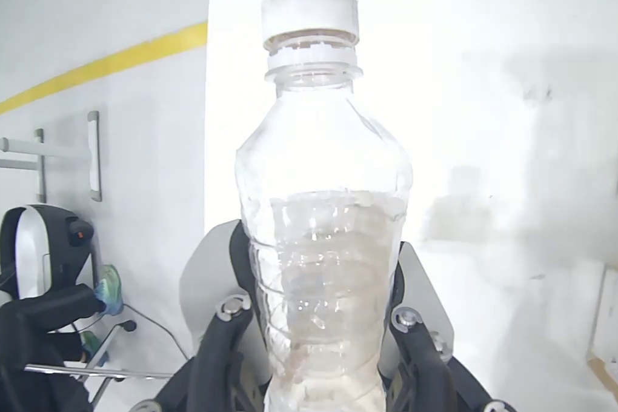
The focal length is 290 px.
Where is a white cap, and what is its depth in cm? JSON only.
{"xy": [309, 5], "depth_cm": 8.0}
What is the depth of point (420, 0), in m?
0.280
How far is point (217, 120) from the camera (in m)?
0.405
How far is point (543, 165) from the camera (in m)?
0.256
